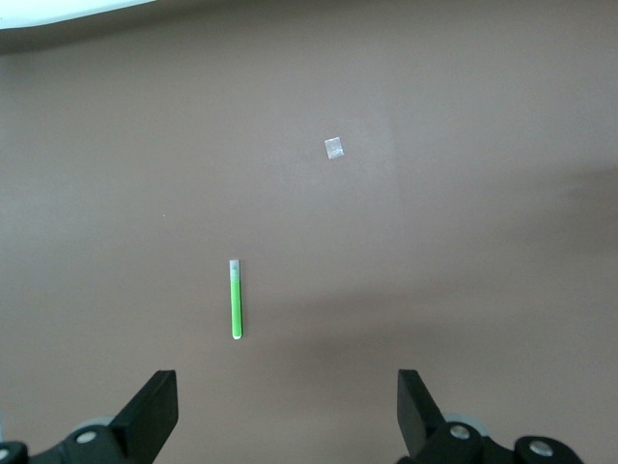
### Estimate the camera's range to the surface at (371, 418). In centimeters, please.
approximately 61.3 centimeters

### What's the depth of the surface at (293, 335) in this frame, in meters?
approximately 0.618 meters

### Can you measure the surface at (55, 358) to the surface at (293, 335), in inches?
approximately 17.1 inches

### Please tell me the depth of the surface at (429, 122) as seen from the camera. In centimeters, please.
approximately 57.2 centimeters

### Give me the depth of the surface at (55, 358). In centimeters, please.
approximately 66.6 centimeters

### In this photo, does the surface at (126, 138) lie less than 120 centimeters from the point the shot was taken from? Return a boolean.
true

